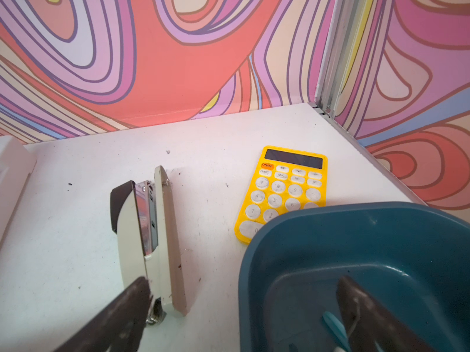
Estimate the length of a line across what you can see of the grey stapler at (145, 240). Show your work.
True span ≈ 13.7 cm
Edges: (138, 183), (156, 323)
Span in pixels = √((156 - 138)² + (323 - 183)²) = 141 px
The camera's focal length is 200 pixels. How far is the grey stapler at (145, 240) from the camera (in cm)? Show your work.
Depth = focal length · true span / span in pixels = 200 · 13.7 / 141 = 19.4 cm
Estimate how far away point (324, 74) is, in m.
0.41
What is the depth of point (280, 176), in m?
0.25
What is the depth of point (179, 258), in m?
0.19
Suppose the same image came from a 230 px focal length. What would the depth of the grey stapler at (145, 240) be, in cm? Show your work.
Depth = focal length · true span / span in pixels = 230 · 13.7 / 141 = 22.3 cm
